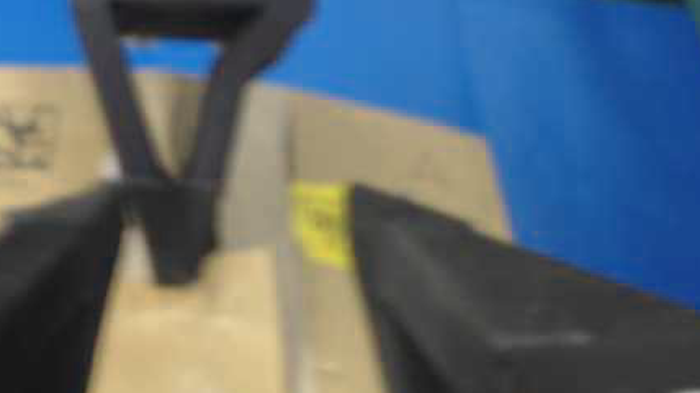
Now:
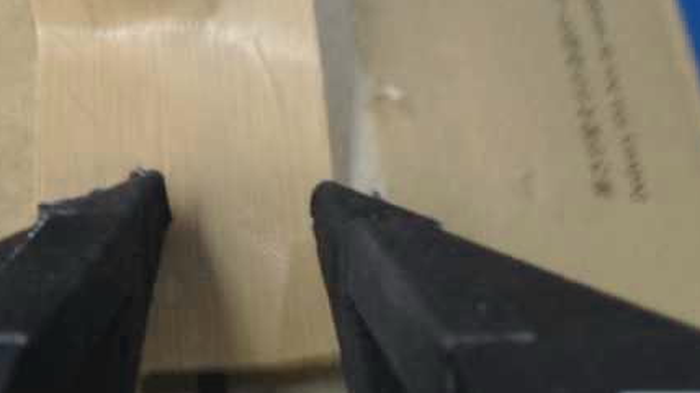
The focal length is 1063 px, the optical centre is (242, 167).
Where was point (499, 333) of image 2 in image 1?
on the gripper
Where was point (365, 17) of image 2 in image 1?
[312, 313]
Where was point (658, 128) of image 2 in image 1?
hidden
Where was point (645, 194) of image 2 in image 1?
out of view
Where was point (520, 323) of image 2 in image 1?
on the gripper
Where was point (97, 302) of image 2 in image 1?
on the gripper
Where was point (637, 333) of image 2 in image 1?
on the gripper
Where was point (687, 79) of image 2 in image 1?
hidden
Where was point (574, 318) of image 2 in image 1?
on the gripper
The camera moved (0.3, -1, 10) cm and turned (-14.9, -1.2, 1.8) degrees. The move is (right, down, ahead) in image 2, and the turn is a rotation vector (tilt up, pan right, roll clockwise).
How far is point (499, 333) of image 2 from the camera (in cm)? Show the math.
In image 1: it moves with the camera, so can't triangulate
Depth by eye ≈ 9.8 cm
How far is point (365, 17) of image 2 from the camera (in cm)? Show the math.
In image 1: (312, 313)
Lens distortion: small
With the camera's turn undone = (312, 313) rotated by (14.9, 1.2, -1.8) degrees = (335, 32)
Parallax in x = 335 − 365 = -30 px
Pixels from centre = 335 − 242 = 93 px
Depth = (focal length × move right − pixels from centre × move ahead) ÷ parallax = (1063 × 0.3 − 93 × 10) ÷ (-30) = (318.9 − 930) ÷ (-30) = -611.1 ÷ (-30) = 20.4 cm
